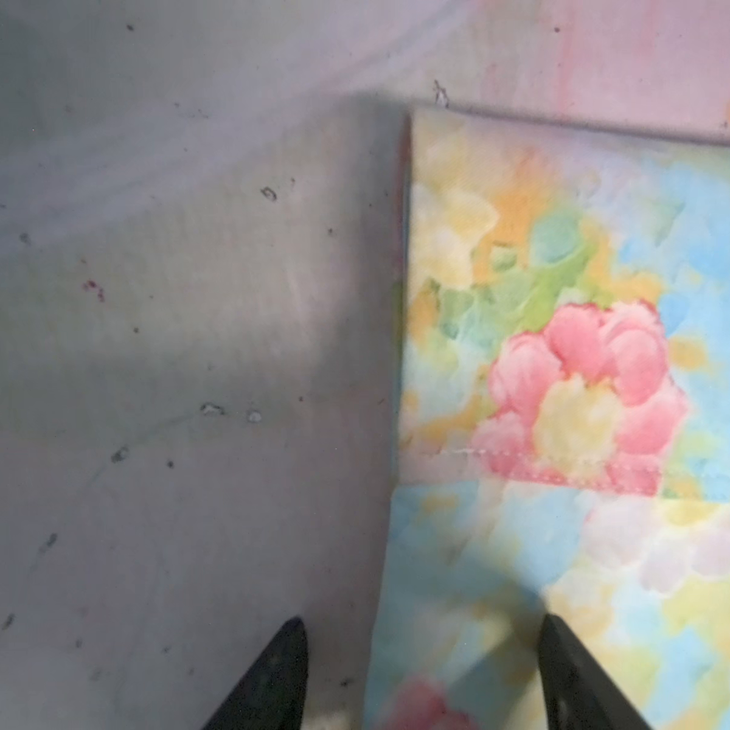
Is the cloth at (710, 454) left or right of the robot hand?
Pretty sure it's right.
if the hand moves 3 centimetres straight ahead, does it still fall short of the cloth
Yes or no?
no
As viewed from the wrist camera, by how much is the cloth above or below the gripper's line? A rough figure will do.
Move 4 centimetres up.
